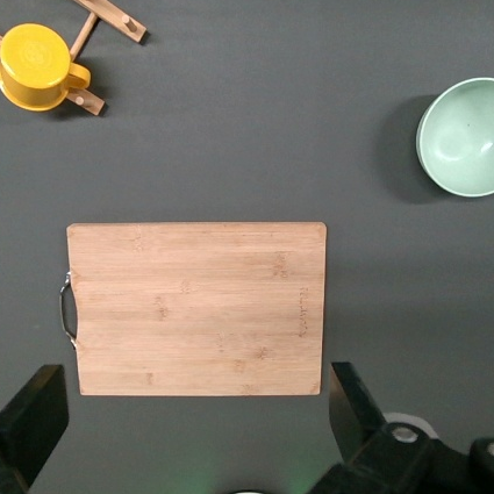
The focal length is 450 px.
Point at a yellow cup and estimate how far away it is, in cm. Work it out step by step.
Location: (36, 67)
Endpoints: (5, 32), (62, 102)
Apparent span = sqrt((62 - 5)^2 + (102 - 32)^2) = 90 px
Physical span ≈ 9.1 cm
Distance = focal length * physical span / apparent span = 450 * 9.1 / 90 = 45.5 cm
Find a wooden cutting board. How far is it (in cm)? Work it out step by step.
Location: (198, 306)
Endpoints: (76, 309), (323, 309)
Apparent span = 323 - 76 = 247 px
Physical span ≈ 32.9 cm
Distance = focal length * physical span / apparent span = 450 * 32.9 / 247 = 59.9 cm
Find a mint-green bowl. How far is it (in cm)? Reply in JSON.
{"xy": [477, 136], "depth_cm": 55.5}
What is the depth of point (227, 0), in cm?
54.0
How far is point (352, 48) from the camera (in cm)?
54.8
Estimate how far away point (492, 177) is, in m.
0.54
